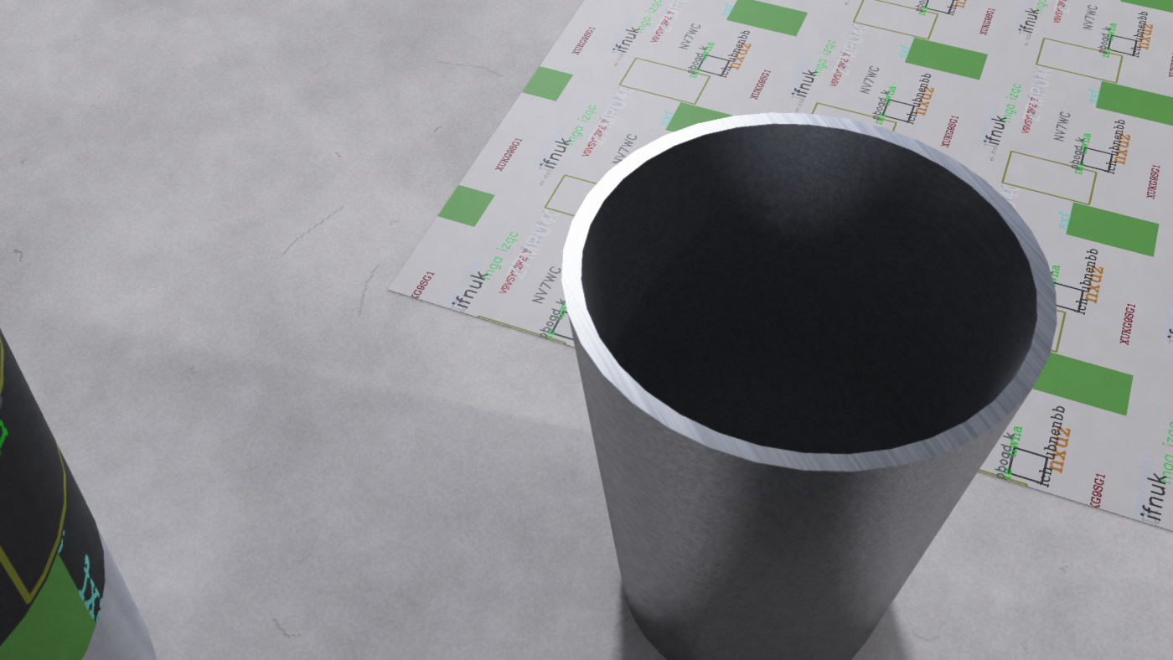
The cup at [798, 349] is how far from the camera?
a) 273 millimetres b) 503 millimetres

a

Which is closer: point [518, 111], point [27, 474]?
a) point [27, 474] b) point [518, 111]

a

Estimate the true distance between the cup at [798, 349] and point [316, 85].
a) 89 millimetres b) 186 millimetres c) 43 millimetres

b

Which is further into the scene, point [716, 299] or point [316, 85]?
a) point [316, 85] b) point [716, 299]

a

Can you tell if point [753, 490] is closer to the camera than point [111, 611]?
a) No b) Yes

b

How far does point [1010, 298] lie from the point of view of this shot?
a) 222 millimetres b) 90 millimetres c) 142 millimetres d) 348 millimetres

a

